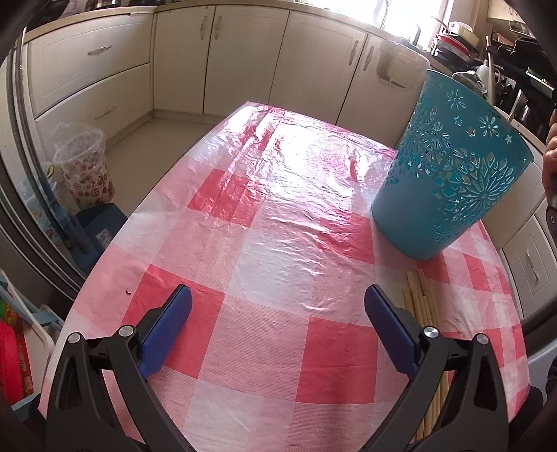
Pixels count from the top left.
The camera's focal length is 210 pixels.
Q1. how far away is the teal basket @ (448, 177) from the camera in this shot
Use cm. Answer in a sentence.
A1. The teal basket @ (448, 177) appears at a camera distance of 11.7 cm.

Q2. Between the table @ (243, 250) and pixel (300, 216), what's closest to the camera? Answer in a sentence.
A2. Comparing how far the table @ (243, 250) and pixel (300, 216) are from the camera, the nearer is the table @ (243, 250).

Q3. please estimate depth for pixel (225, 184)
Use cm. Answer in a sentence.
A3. Measured from the camera, pixel (225, 184) is 18.8 cm away.

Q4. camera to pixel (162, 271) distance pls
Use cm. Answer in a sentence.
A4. From the lens, pixel (162, 271) is about 12.2 cm away.

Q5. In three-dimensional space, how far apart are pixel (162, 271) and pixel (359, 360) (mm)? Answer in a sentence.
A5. The straight-line distance between pixel (162, 271) and pixel (359, 360) is 140 mm.

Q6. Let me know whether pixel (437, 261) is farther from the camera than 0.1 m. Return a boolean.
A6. true

